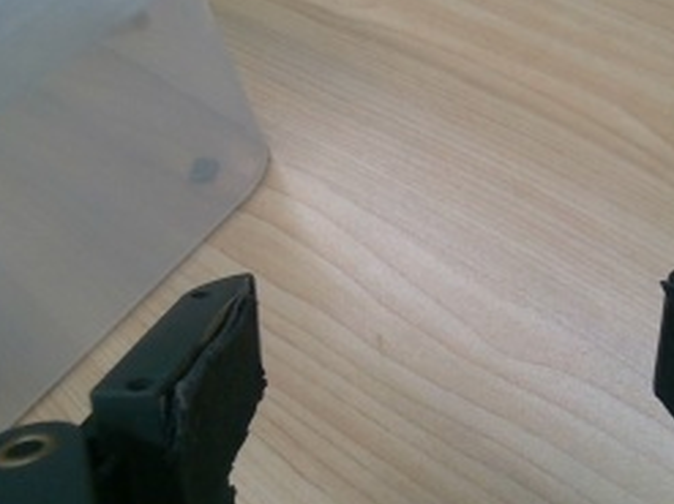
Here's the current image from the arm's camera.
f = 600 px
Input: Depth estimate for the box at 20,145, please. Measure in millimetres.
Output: Around 159 millimetres.
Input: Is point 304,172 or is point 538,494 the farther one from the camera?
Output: Point 304,172.
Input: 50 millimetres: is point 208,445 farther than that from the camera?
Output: Yes.
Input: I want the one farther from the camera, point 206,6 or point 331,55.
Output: Point 331,55.
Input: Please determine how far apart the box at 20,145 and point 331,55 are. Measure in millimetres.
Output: Around 151 millimetres.
